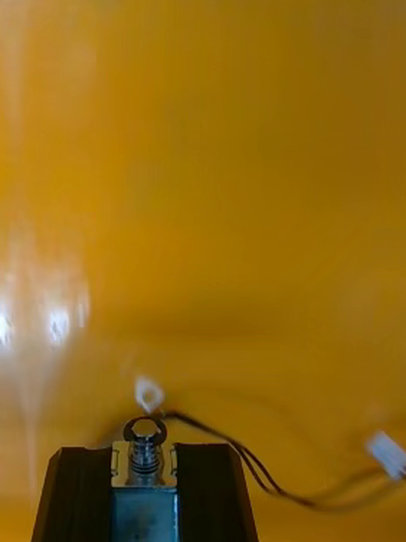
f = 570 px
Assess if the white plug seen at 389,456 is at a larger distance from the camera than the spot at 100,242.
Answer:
yes
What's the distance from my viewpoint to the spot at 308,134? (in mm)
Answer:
100
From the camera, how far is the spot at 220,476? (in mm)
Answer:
104
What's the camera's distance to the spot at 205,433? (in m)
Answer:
0.136
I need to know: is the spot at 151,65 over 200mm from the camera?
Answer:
no
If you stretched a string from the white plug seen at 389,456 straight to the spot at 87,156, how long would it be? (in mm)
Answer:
102
